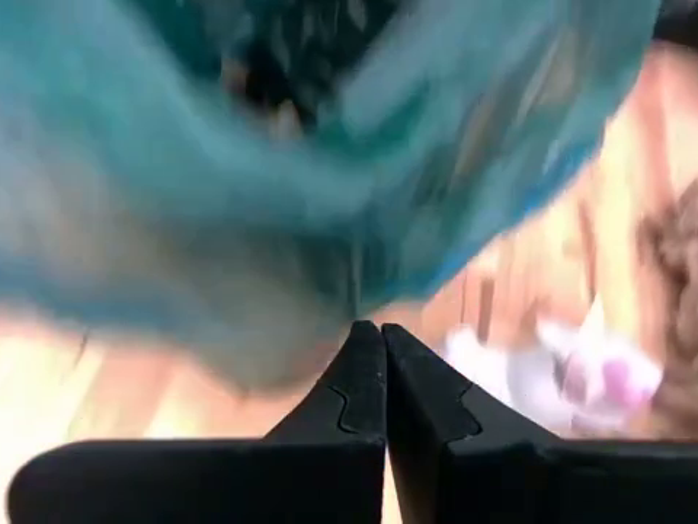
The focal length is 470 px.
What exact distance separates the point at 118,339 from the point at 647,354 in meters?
0.337

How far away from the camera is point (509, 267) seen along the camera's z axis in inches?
13.10

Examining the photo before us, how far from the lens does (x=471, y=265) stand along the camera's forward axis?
330 mm

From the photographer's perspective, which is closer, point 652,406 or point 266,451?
point 266,451

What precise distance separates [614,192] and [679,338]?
0.123 metres

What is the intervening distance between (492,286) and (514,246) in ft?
0.127

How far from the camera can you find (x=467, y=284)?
322 millimetres

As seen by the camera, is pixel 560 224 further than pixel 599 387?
Yes

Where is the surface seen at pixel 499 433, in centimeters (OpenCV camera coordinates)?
(1.9, 2.2, 6.0)

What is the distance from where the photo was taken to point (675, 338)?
320 mm

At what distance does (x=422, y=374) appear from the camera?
0.079 meters

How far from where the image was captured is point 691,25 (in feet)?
1.497

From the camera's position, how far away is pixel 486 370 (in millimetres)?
285

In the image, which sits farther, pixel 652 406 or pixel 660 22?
pixel 660 22

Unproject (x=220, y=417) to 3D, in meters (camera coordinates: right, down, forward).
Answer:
(-0.072, 0.087, 0.263)

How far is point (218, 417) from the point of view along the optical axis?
0.862 feet

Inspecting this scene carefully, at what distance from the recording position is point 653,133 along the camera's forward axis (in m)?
0.416

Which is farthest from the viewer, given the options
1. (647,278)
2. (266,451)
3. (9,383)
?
(647,278)

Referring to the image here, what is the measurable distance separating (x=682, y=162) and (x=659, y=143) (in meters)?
0.025

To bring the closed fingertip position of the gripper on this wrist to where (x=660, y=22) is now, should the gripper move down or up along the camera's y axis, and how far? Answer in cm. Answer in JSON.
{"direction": "up", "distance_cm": 25.3}

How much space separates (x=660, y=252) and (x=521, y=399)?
174 mm

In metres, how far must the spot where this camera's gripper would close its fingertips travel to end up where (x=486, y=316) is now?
0.219

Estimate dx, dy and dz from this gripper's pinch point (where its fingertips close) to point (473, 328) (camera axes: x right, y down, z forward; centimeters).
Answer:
(7.2, 2.3, 19.7)

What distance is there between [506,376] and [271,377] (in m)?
0.144

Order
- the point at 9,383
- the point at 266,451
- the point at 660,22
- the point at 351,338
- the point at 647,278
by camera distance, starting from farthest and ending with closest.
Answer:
the point at 660,22, the point at 647,278, the point at 9,383, the point at 351,338, the point at 266,451

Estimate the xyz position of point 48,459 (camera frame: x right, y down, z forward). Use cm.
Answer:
(-2.2, 1.4, 3.4)

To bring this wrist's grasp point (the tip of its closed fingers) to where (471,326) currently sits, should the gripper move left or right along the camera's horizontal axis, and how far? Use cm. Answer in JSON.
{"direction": "right", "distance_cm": 7.1}
